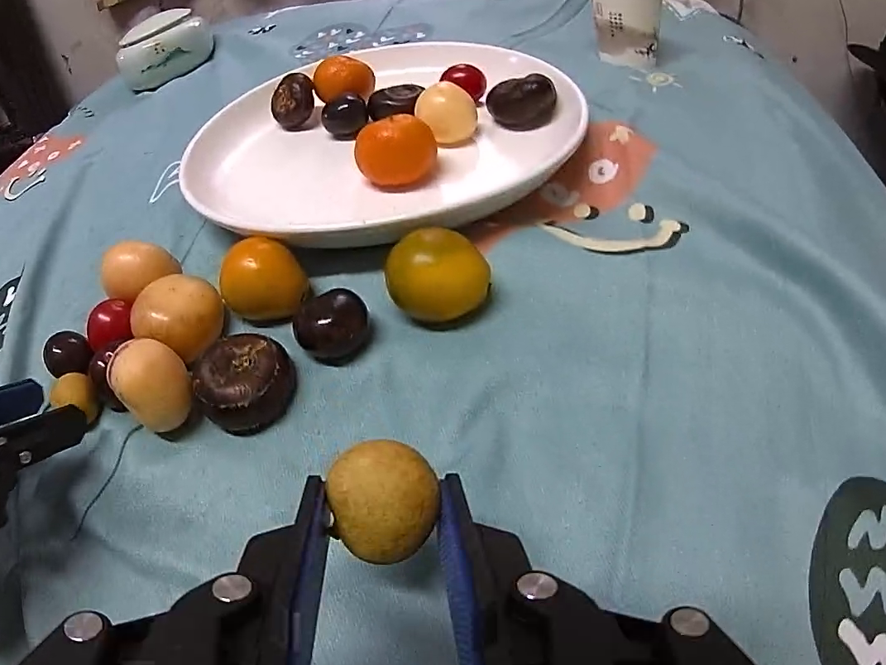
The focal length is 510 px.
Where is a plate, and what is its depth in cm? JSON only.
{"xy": [261, 186], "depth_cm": 30.3}
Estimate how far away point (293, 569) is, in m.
0.082
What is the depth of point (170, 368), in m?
0.190
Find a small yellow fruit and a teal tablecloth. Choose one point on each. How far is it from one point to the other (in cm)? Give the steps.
Small yellow fruit: at (383, 501), depth ~ 10.6 cm
Teal tablecloth: at (683, 402), depth ~ 16.6 cm
Offset across the image ~ 11.2 cm
Depth offset = 16.6 - 10.6 = 6.0 cm
Straight-line distance = sqrt(offset across the image**2 + depth offset**2) = sqrt(11.2**2 + 6.0**2) = 12.7 cm
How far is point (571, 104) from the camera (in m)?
0.268
